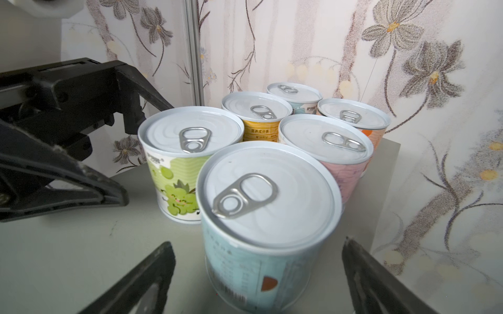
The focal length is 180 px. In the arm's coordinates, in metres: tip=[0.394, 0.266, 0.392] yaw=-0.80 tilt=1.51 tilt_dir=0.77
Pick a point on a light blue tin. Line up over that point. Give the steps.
Light blue tin: pixel (268, 207)
Going straight down, the gripper lands at: (256, 252)
Offset right in the image ≈ 0.003 m
Offset up in the image ≈ 0.004 m
Image right, in the arm's axes = (cos(yaw), sin(yaw)) = (cos(-0.80), sin(-0.80)) = (0.697, -0.717)
Image up, in the arm's axes = (-sin(yaw), cos(yaw)) = (0.717, 0.697)
Move = offset right × image right + offset up × image up = 0.003 × (0.697, -0.717) + 0.004 × (0.717, 0.697) = (0.005, 0.001) m
Goal = tip + move = (0.394, 0.266) + (0.005, 0.001) = (0.399, 0.267) m
Length of the move = √(0.005² + 0.001²) = 0.005 m
Lined up before the move (within 0.02 m)? 0.005 < 0.02, so yes
